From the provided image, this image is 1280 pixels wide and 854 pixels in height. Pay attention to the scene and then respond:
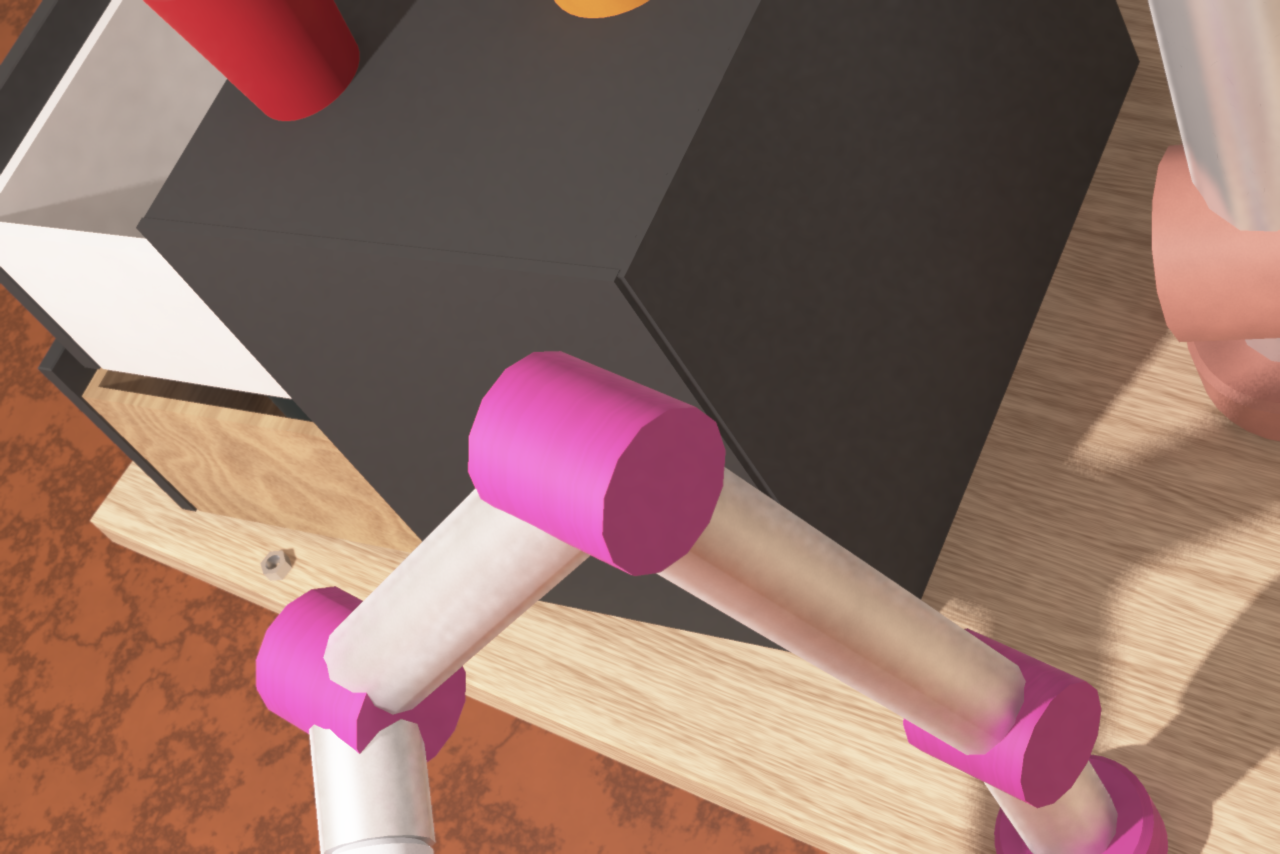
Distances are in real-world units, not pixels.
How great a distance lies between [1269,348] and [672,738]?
373 mm

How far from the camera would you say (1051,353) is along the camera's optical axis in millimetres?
1358

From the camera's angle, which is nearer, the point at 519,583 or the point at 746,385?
the point at 519,583

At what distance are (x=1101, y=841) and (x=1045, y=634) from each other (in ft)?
0.498

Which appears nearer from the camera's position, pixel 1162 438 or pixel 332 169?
pixel 332 169

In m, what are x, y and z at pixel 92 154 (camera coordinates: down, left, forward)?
(-0.152, 0.305, 1.371)

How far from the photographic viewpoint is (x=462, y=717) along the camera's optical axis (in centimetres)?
243.0

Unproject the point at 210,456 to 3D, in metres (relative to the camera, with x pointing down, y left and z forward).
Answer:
(0.018, 0.256, 1.463)

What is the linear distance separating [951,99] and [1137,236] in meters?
0.180

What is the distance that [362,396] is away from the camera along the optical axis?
125.5 cm

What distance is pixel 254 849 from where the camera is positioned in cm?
244.5

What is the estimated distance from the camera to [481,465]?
2.684ft

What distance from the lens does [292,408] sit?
151.2 centimetres

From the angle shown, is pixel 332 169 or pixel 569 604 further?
pixel 569 604

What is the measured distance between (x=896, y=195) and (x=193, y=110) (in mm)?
446

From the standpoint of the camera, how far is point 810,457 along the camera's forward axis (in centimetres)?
118.4

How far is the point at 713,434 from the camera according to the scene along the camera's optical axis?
31.89 inches

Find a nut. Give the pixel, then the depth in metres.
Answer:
(271,563), 1.510 metres
